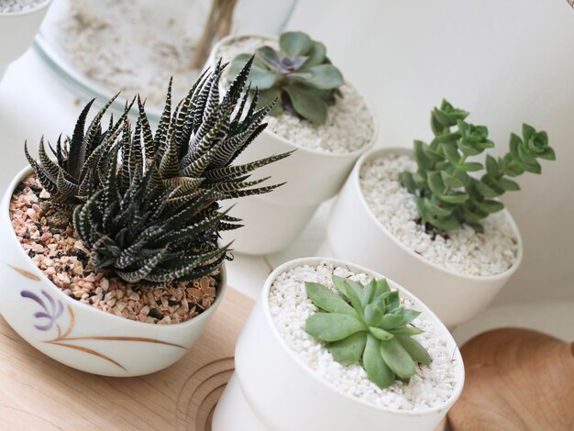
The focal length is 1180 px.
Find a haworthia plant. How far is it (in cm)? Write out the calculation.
Location: (158, 182)
Opposite edges: (77, 234), (270, 107)
Size in pixels = sqrt((270 - 77)**2 + (234 - 107)**2) = 231 px
Actual size ~ 11.0 cm
Depth = focal length * actual size / size in pixels = 1180 * 11.0 / 231 = 56.2 cm
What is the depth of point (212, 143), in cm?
56.5
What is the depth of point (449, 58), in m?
0.783
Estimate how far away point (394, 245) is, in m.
0.668
